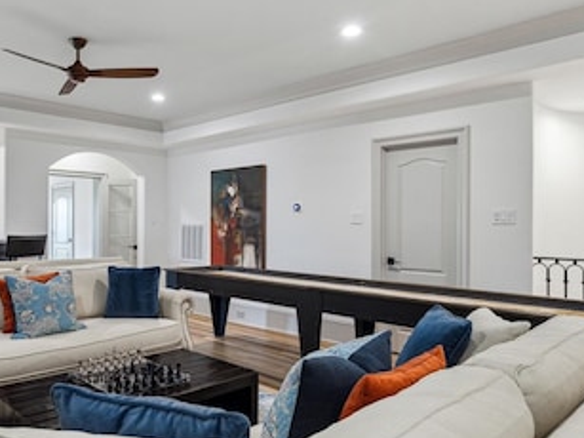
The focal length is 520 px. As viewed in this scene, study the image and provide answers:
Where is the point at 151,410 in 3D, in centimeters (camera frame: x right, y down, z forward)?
(-29, 38, 102)

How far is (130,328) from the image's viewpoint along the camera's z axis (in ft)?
11.4

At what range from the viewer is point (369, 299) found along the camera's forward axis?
354 centimetres

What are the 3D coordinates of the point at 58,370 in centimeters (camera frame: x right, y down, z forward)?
(-140, 91, 293)

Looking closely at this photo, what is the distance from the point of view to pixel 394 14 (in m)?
3.66

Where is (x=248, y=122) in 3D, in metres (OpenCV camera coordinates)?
(-0.53, -1.09, 5.86)

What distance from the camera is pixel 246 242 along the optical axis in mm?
6269

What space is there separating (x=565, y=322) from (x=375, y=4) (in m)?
2.31

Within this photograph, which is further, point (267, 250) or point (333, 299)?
point (267, 250)

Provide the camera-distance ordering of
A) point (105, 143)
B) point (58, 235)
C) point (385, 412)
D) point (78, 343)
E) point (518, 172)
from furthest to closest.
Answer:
point (58, 235) > point (105, 143) > point (518, 172) > point (78, 343) > point (385, 412)

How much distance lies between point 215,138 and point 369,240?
2.39m

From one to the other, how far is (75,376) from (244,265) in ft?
13.1

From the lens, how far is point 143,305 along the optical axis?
378 cm

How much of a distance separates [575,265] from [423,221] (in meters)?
1.36

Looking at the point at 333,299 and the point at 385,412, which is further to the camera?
the point at 333,299

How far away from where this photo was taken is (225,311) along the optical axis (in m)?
5.27

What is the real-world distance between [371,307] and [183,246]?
395 cm

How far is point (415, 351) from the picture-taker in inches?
76.0

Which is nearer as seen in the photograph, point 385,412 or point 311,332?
point 385,412

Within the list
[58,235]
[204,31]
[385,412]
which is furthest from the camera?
[58,235]

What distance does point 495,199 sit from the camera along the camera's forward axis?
15.0 feet

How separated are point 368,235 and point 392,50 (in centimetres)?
174

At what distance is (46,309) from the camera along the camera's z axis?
3.12 meters
